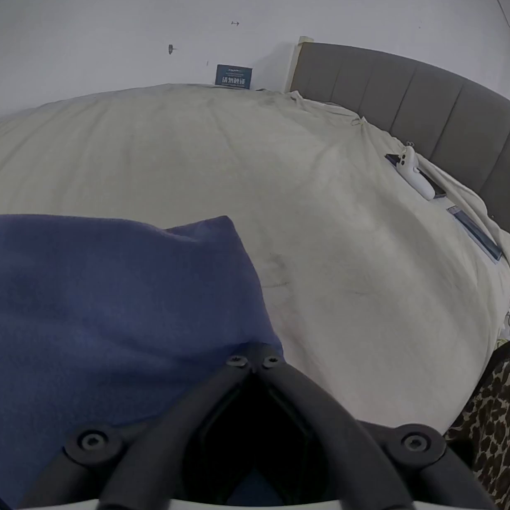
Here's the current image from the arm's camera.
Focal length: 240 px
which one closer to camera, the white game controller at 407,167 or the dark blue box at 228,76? The white game controller.
